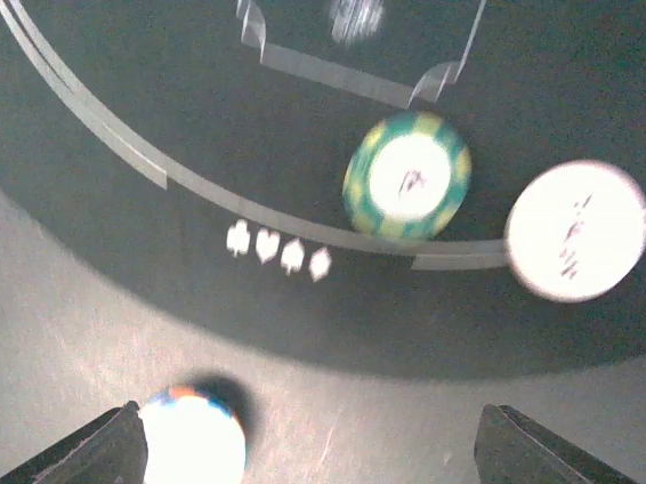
Taking the loose chip at pixel (194, 449) as the starting point, is the green chip at pixel (405, 176) up or down in the frame? Answer: up
For a robot that picked up the green chip at pixel (405, 176), which way would it carry it to reach the white disc, left or right in the frame? Answer: right
For the loose chip at pixel (194, 449), the stationary target, which direction must the green chip at pixel (405, 176) be moved horizontally in the image? Answer: left
Does the white disc stay within the width that fits between gripper fingers opened to 1.2in? Answer: no
Moving the white disc toward the loose chip at pixel (194, 449): up or down, as seen in the picture? Answer: down
